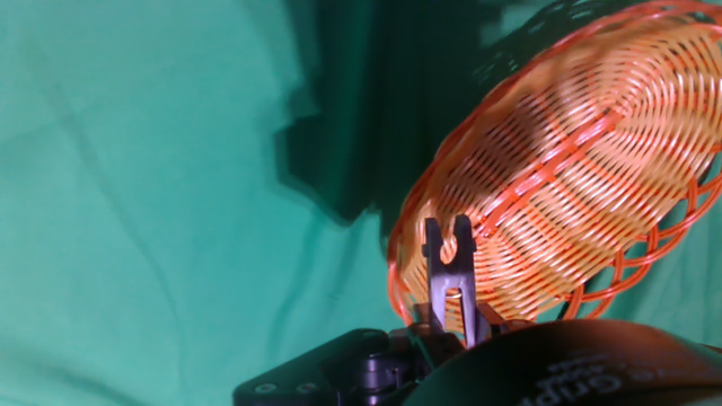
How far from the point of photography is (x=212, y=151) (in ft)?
0.797

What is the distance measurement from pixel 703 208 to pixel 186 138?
10.74 inches

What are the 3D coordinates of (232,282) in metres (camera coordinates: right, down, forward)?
(-0.073, 0.042, 0.275)

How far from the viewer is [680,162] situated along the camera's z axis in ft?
0.933

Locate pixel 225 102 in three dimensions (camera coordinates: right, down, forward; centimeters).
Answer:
(-6.6, -4.7, 23.5)

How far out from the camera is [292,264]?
27.9 cm

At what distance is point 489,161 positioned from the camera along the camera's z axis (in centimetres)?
27.1

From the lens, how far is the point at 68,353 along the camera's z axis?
0.269 metres

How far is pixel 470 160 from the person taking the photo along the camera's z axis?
26.6 cm

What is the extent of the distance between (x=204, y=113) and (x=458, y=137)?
0.117 metres

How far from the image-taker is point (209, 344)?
0.943ft

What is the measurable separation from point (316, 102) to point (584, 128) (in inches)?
5.70

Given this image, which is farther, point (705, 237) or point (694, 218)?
point (705, 237)

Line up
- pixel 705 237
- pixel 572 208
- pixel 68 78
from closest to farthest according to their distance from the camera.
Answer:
pixel 68 78 < pixel 572 208 < pixel 705 237

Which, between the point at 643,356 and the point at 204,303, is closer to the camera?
the point at 643,356

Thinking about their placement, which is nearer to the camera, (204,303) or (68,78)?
(68,78)

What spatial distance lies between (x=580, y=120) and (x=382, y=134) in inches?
4.20

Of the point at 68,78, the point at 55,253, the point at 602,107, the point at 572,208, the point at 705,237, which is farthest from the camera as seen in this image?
the point at 705,237

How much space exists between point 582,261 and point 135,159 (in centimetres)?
24.7

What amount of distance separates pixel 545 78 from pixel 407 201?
92 millimetres

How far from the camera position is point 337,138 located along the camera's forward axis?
0.254 m

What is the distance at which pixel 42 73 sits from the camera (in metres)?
0.213

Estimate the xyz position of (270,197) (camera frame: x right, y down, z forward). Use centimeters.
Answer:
(-5.0, -0.4, 26.0)
